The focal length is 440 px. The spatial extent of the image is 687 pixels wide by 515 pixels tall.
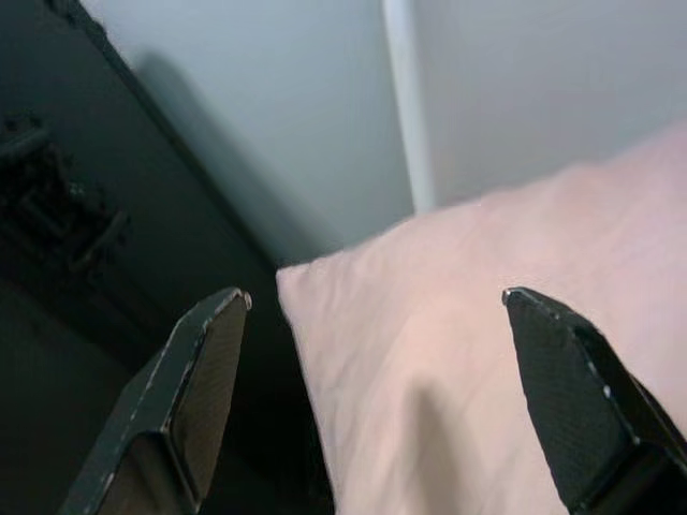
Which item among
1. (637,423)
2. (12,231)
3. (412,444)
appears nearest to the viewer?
(637,423)

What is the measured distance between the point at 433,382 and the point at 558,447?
3.95 inches

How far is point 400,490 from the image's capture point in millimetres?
163

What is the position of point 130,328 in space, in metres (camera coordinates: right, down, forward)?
(-0.153, 0.051, 0.308)

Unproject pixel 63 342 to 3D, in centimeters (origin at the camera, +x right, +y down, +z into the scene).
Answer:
(-18.2, 5.5, 27.9)

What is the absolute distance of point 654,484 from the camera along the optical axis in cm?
6.4

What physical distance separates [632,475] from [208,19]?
1.828ft

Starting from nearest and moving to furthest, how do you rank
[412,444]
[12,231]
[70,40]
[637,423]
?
[637,423], [412,444], [12,231], [70,40]

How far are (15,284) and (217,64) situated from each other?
14.41 inches

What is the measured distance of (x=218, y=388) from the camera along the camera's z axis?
0.087m

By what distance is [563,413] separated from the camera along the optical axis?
8.2cm

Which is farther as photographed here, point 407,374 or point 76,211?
point 76,211

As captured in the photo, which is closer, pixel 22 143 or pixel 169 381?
pixel 169 381

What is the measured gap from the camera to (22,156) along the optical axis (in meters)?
0.279

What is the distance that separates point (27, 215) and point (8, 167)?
0.100 feet

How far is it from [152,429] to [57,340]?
264 millimetres

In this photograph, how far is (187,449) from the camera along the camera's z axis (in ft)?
0.234

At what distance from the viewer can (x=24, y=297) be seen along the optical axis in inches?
10.25

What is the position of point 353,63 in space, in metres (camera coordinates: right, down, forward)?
(0.008, -0.232, 0.526)

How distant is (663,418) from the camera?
67mm

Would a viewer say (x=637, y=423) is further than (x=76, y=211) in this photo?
No

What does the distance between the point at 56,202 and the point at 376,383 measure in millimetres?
245

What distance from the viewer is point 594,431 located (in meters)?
0.072
